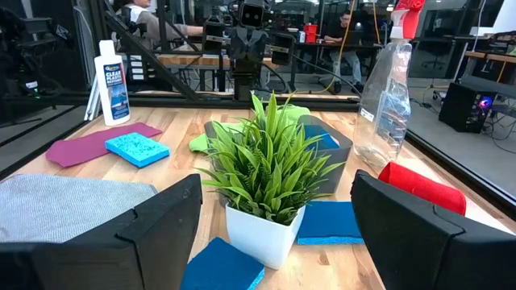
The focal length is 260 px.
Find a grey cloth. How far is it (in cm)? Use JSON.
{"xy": [56, 206], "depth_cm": 33.0}
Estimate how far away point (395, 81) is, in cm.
42.8
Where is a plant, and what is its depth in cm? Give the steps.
Pixel: (268, 174)
Endpoints: (226, 196), (303, 129)
Apparent size = √((303 − 226)² + (196 − 129)²) = 102 px
Actual size ≈ 8.8 cm
Distance from the camera = focal length × actual size ÷ apparent size = 260 × 8.8 ÷ 102 = 22.4 cm
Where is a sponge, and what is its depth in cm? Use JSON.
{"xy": [140, 150], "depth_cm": 45.6}
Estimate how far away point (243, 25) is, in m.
0.54
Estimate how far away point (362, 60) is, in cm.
435.6
